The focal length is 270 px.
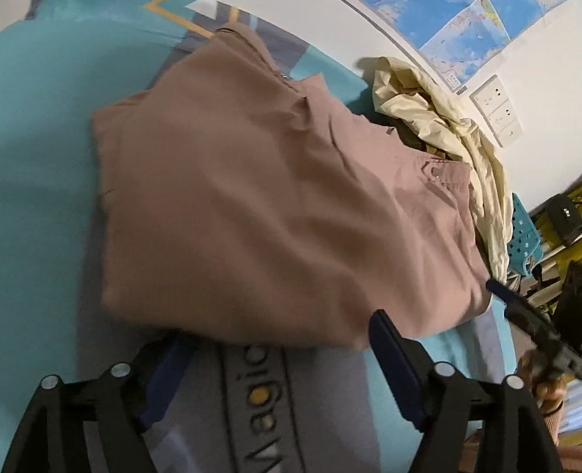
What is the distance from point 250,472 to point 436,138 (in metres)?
0.467

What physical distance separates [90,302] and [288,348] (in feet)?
0.338

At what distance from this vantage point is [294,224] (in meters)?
0.138

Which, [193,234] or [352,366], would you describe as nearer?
[193,234]

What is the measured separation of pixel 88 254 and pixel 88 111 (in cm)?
10.7

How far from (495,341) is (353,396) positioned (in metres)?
0.390

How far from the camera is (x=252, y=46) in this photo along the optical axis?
176 mm

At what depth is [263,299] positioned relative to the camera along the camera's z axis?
111 mm

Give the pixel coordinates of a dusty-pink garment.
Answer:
(281,215)

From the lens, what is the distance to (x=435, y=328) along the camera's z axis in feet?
0.575

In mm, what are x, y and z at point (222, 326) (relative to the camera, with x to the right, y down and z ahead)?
(-28, 36, 102)

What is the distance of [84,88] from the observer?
0.135m

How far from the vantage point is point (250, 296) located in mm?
108

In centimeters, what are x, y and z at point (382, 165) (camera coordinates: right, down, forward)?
(9.5, -7.4, 26.5)

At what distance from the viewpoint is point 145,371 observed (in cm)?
6.7

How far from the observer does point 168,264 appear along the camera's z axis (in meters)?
0.093

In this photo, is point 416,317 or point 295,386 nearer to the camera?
point 295,386

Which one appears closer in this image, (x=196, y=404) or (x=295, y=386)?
(x=196, y=404)
